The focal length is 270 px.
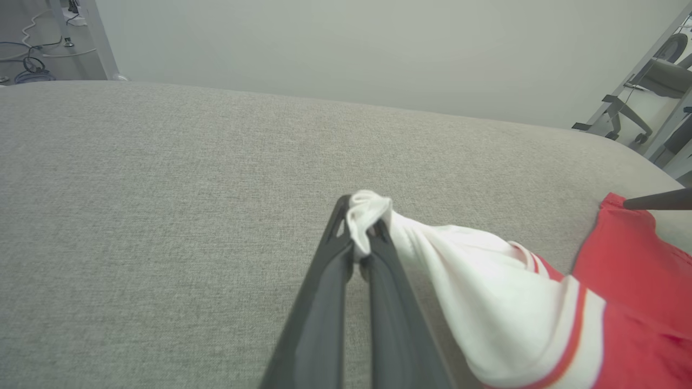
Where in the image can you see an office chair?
[649,81]

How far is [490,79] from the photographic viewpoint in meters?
0.606

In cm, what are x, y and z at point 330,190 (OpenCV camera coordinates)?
(-1.3, 0.4, 22.7)

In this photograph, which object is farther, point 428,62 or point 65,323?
point 428,62

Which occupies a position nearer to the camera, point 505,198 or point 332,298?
point 332,298

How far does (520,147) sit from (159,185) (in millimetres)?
425

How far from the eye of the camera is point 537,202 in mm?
271

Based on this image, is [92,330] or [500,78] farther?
[500,78]

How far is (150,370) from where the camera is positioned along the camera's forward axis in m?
0.123

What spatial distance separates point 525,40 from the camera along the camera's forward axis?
1.793ft

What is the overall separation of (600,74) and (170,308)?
0.937 m

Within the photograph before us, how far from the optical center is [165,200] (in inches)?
7.48

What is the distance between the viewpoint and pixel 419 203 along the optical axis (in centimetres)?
23.6

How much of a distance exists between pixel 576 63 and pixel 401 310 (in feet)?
2.670

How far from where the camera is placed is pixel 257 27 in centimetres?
49.0

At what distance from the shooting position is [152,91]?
30.8 cm

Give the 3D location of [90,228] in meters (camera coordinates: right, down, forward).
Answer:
(-0.167, 0.028, 0.165)

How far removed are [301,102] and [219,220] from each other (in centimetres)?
21.5
